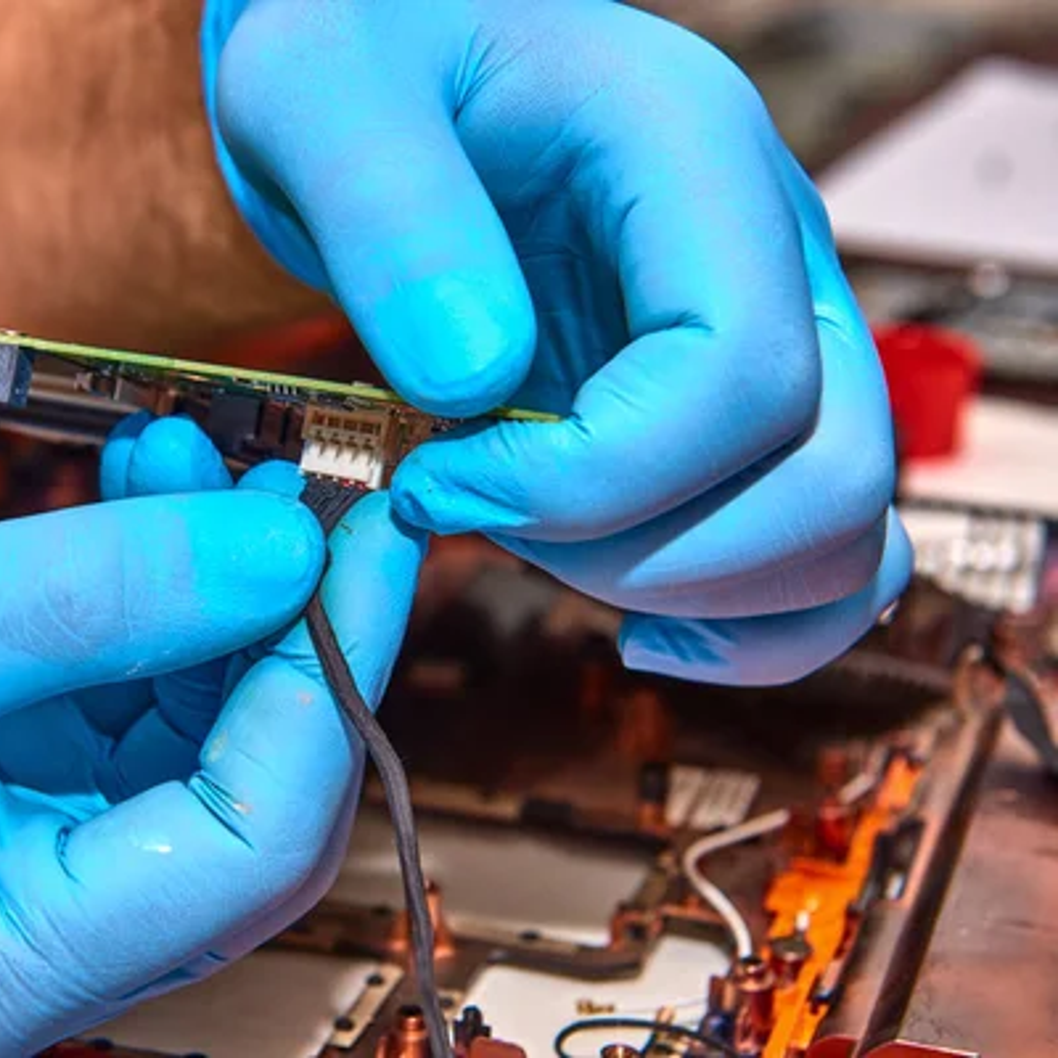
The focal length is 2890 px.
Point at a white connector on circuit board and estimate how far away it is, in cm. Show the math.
Location: (350, 445)
Endpoints: (302, 437), (395, 453)
Size in pixels = sqrt((395 - 302)^2 + (453 - 437)^2) = 94 px
True size ≈ 1.1 cm
Depth = focal length * true size / size in pixels = 2890 * 1.1 / 94 = 33.8 cm
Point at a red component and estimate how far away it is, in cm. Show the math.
Location: (927, 384)
Endpoints: (921, 324), (935, 456)
Size in pixels = sqrt((935 - 921)^2 + (456 - 324)^2) = 133 px
True size ≈ 2.6 cm
Depth = focal length * true size / size in pixels = 2890 * 2.6 / 133 = 56.5 cm
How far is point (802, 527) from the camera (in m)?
0.337
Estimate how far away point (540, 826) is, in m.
0.417
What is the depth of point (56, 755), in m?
0.349
